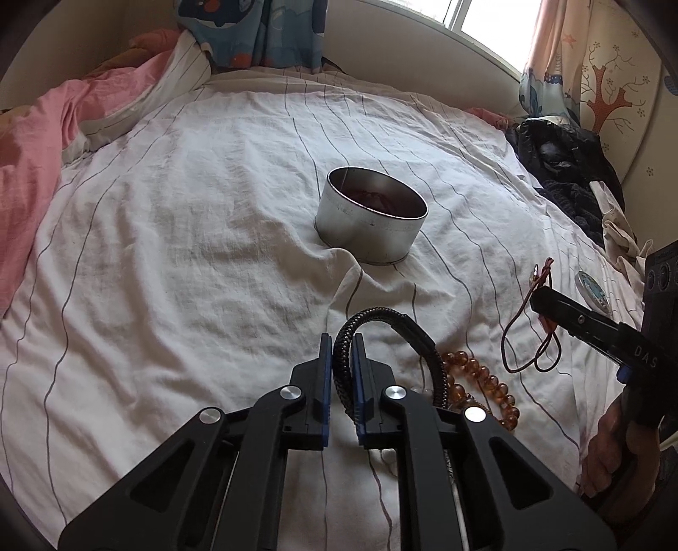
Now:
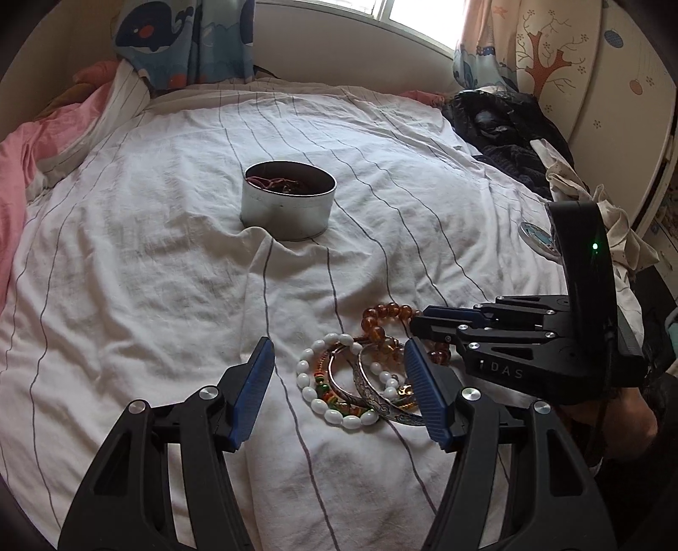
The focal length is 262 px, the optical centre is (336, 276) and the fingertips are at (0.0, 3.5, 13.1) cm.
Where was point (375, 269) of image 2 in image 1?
[461, 317]
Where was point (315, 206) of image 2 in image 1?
[404, 231]
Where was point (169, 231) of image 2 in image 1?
[233, 233]
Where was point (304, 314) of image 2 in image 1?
[387, 361]
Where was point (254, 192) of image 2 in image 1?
[341, 203]
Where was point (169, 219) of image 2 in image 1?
[233, 218]
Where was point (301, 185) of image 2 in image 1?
[383, 200]
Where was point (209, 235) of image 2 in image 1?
[284, 247]
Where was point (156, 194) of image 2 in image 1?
[217, 182]
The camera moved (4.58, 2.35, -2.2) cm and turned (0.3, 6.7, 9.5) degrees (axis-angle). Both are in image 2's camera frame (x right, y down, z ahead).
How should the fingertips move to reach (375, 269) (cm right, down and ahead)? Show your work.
In image 1: (461, 317)
Lens distortion: too large to triangulate
Depth by eye ≈ 21.7 cm
Right of the camera = (x − centre x) × depth / focal length = (375 − 336) × 21.7 / 262 = 3.2 cm
Down from the camera = (y − centre y) × depth / focal length = (269 − 276) × 21.7 / 262 = -0.6 cm
From the fingertips = (right, down, depth) − fingertips = (3.2, -0.6, 21.7) − (0.0, 3.5, 13.1) = (3.2, -4.1, 8.6) cm
Would the fingertips close on that exact spot? no
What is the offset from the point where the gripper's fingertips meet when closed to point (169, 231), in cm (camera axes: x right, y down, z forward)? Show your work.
In image 1: (233, 233)
Lens distortion: too large to triangulate
Depth by eye ≈ 19.4 cm
Right of the camera ≈ -14.7 cm
Down from the camera ≈ -4.0 cm
From the fingertips = (right, down, depth) − fingertips = (-14.7, -4.0, 19.4) − (0.0, 3.5, 13.1) = (-14.7, -7.5, 6.3) cm
Would the fingertips close on that exact spot? no
